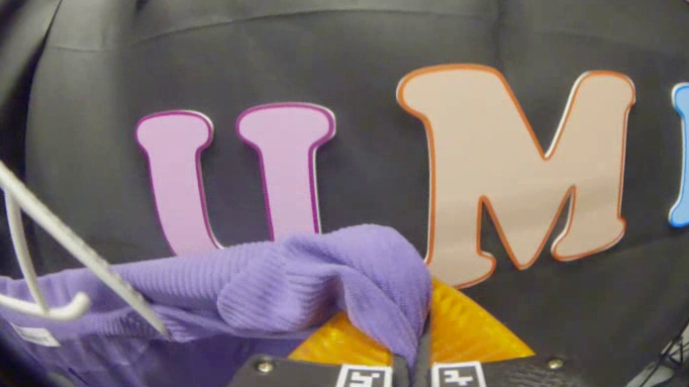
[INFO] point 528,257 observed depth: 34 cm
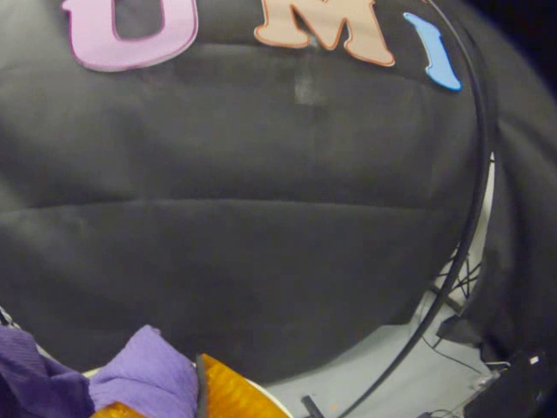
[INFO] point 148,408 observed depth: 7 cm
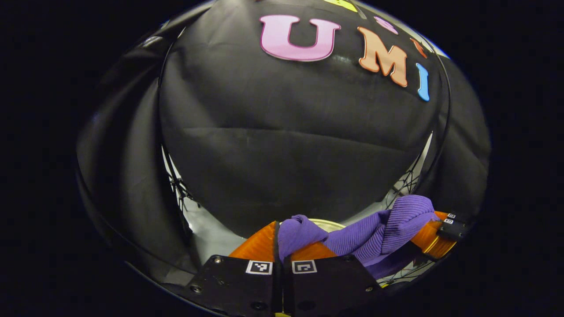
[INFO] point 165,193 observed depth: 39 cm
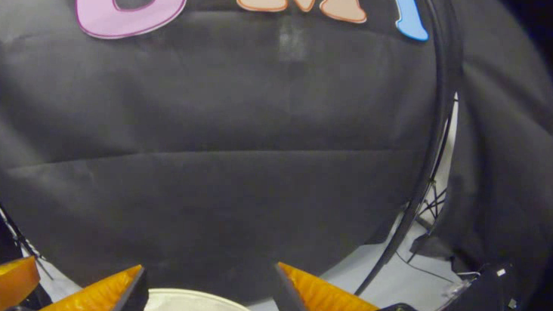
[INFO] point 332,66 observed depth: 52 cm
